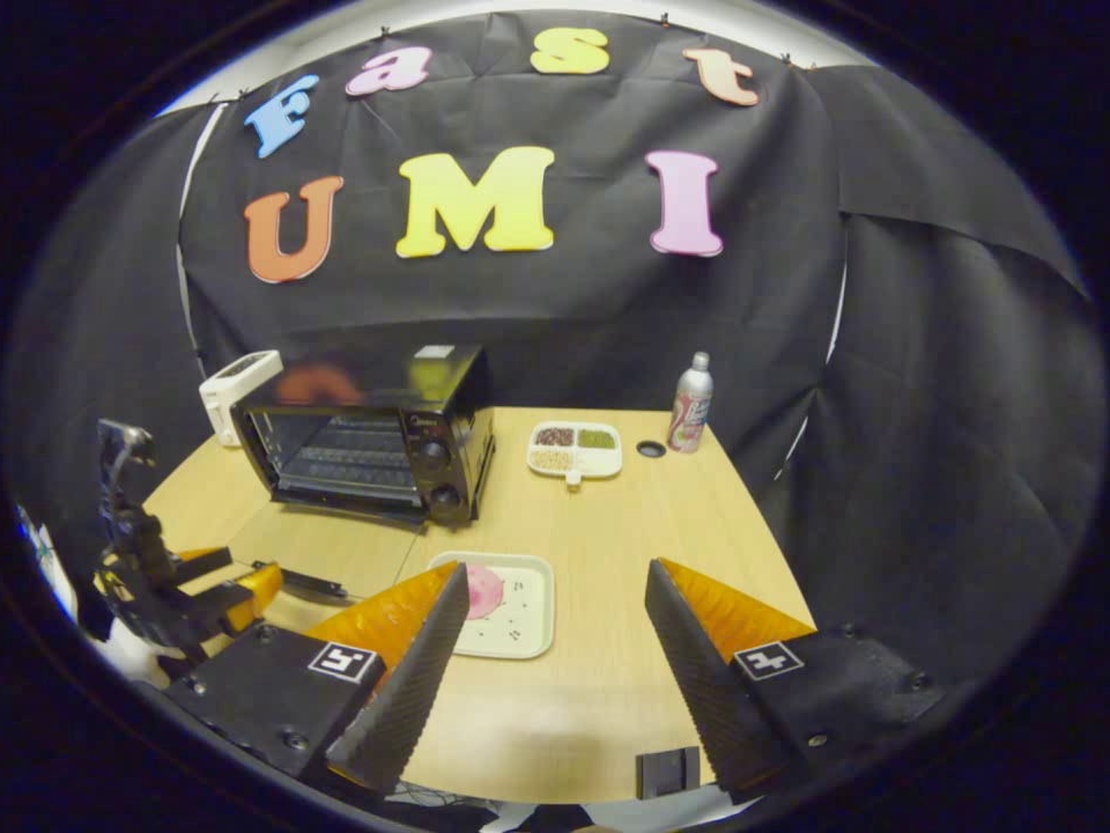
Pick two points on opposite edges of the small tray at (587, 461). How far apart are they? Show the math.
Actual size: about 15.9 cm
Opposite edges: (526, 454), (621, 454)
Size in pixels = 621 - 526 = 95 px
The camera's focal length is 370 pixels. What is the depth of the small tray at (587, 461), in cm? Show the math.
Distance from the camera = focal length * actual size / size in pixels = 370 * 15.9 / 95 = 61.9 cm
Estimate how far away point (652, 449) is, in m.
0.64
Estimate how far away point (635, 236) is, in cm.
67.2
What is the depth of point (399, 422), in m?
0.38
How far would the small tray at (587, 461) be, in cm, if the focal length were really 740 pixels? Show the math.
Distance from the camera = focal length * actual size / size in pixels = 740 * 15.9 / 95 = 123.9 cm
